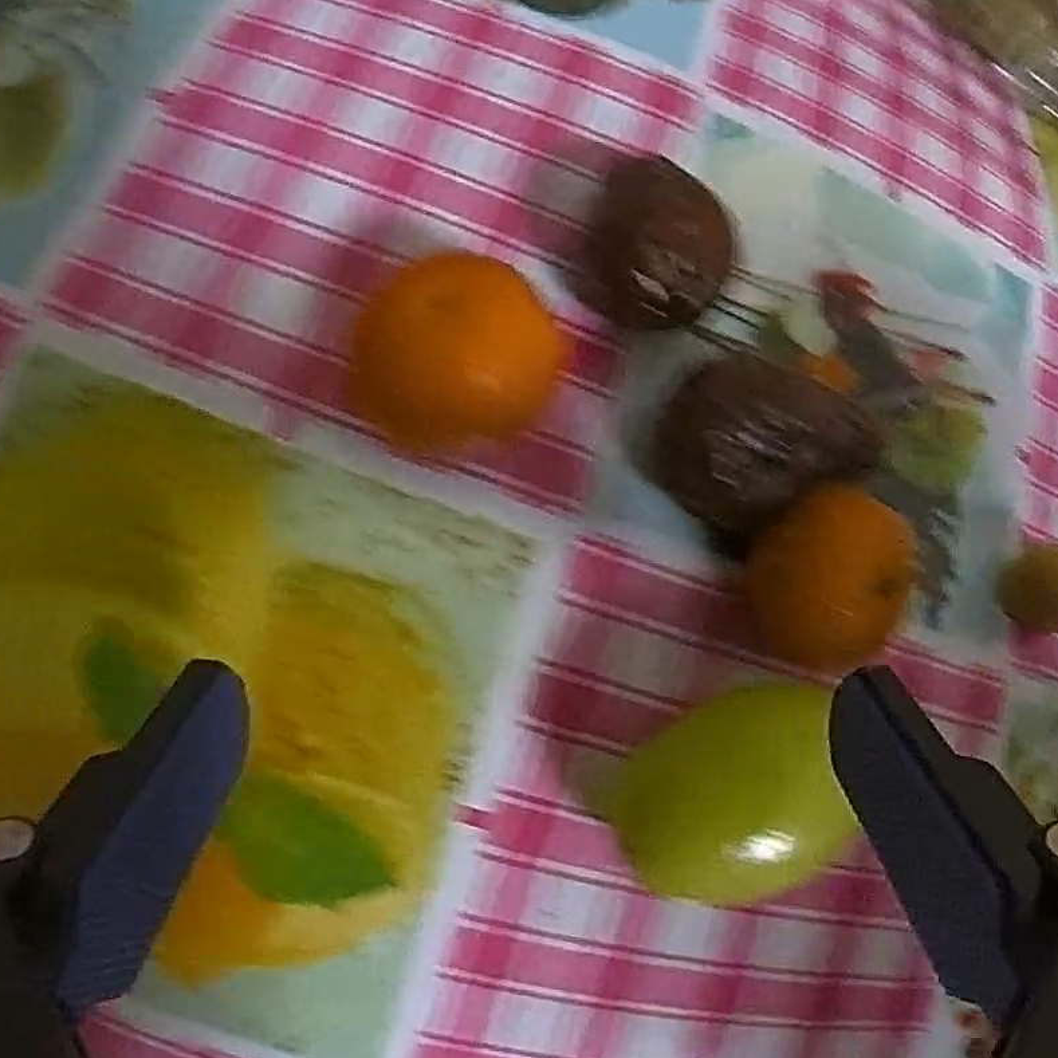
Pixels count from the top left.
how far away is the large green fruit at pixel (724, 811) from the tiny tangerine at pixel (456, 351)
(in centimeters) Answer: 8.9
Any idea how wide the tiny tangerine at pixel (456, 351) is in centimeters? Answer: 3.6
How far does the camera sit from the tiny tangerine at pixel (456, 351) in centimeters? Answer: 13.8
